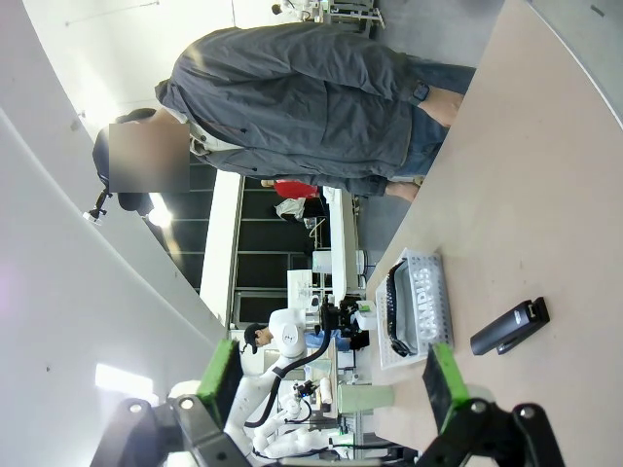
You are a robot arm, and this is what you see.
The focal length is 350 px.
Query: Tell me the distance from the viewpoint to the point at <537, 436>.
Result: 75 mm from the camera.
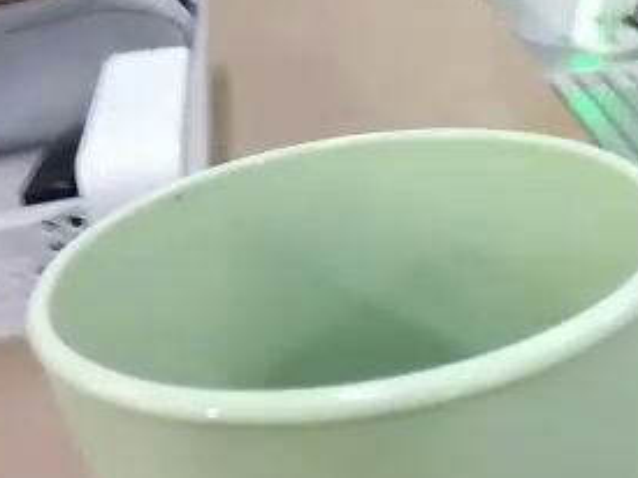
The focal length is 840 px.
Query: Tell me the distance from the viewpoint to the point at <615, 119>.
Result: 759 mm from the camera.
